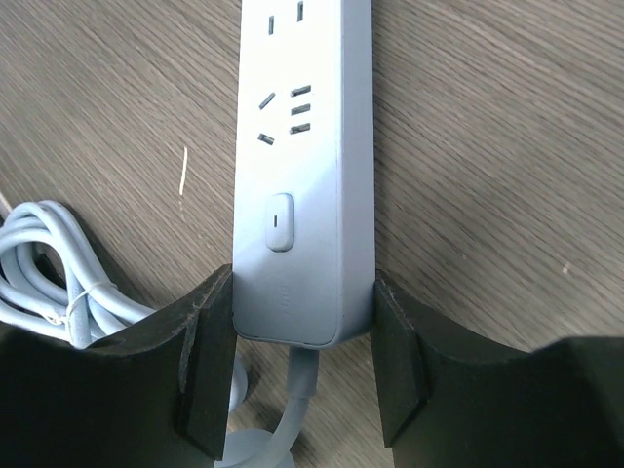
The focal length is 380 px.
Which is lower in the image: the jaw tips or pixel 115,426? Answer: pixel 115,426
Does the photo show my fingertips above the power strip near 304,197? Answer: no
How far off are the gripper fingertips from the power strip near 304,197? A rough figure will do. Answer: roughly 4cm
